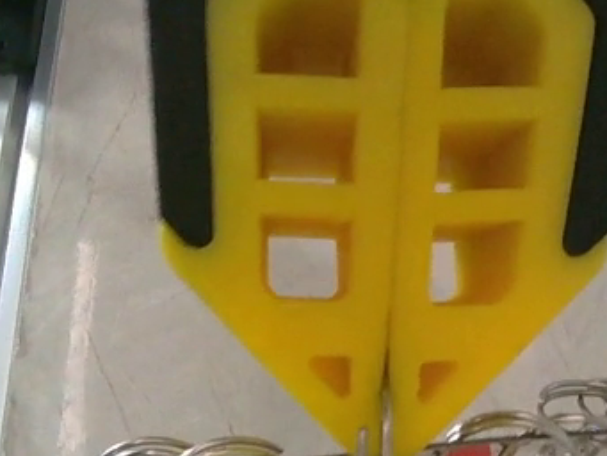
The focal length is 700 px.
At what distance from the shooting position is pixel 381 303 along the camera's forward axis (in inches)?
3.10

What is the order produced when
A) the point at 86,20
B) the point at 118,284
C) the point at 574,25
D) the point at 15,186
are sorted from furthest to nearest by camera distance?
the point at 86,20, the point at 15,186, the point at 118,284, the point at 574,25

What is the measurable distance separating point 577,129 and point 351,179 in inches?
0.98

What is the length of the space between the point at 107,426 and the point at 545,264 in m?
0.251

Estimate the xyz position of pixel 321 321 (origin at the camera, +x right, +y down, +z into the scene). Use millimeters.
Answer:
(2, 11, 79)

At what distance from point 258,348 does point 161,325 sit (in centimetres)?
23.7

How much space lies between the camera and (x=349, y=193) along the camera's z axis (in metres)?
0.075

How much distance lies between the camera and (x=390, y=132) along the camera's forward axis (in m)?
0.073

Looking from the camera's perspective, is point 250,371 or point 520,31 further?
point 250,371

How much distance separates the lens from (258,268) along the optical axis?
0.254 feet

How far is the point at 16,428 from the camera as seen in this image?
0.955 feet

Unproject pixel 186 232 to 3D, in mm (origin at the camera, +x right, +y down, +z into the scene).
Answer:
(-12, 1, 76)

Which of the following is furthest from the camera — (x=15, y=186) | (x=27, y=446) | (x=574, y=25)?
(x=15, y=186)

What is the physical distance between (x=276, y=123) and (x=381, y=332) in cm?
2.6

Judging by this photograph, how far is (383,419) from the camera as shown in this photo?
0.083 metres

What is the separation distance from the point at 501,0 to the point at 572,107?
13mm

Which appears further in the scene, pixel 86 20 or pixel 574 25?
pixel 86 20

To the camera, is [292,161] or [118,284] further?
[118,284]

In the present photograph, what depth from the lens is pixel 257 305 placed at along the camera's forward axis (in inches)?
3.09

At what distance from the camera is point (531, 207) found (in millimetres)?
76

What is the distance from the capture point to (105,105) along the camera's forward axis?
1.171 ft

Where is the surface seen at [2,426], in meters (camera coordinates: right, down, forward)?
(-0.123, 0.082, 0.292)
